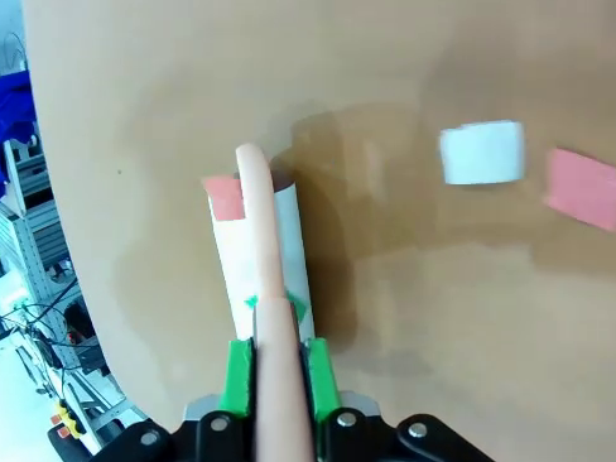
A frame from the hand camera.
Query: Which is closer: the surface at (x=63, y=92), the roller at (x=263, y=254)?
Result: I'd say the roller at (x=263, y=254).
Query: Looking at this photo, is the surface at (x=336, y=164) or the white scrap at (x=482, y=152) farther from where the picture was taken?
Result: The surface at (x=336, y=164) is farther.
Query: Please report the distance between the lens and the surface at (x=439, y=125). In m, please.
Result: About 0.164 m.
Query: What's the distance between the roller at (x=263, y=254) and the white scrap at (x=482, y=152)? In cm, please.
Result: Roughly 8.9 cm.
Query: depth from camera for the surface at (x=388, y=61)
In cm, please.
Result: 16.8 cm, roughly.
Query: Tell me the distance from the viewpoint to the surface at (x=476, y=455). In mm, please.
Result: Roughly 93 mm from the viewpoint.
